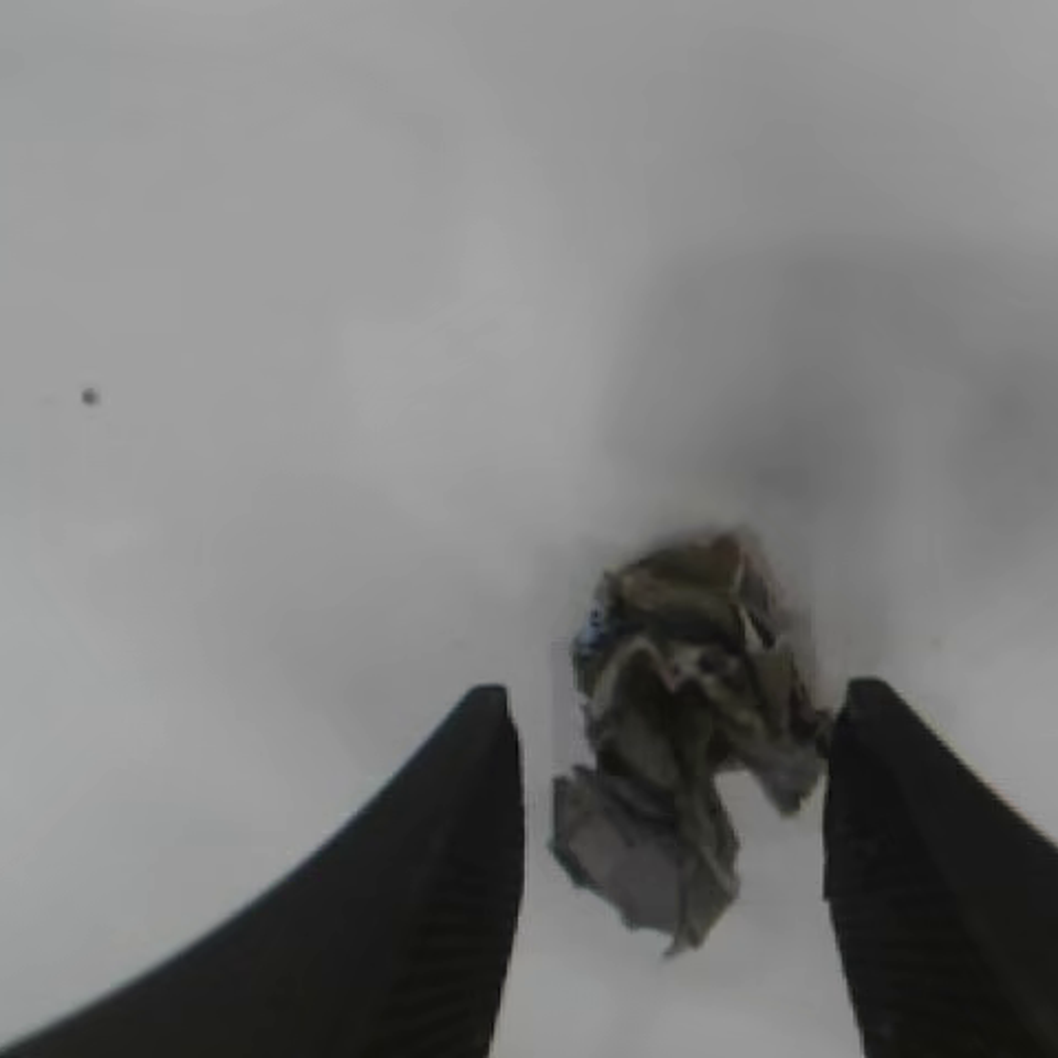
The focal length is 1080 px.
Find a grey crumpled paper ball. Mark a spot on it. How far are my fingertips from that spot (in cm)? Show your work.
Where the fingertips would meet: at (668, 713), depth ≈ 12.1 cm
Grey crumpled paper ball: at (675, 752), depth ≈ 11.6 cm
Forward = object depth - fingertip depth = 11.6 - 12.1 = -0.5 cm
Right of the fingertips ≈ 0.1 cm
Down from the fingertips ≈ 0.3 cm
Distance = √(forward² + right² + down²) = √((-0.5)² + 0.1² + 0.3²) = 0.6 cm
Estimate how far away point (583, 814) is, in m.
0.114
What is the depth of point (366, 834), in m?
0.086
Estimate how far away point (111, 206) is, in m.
0.120
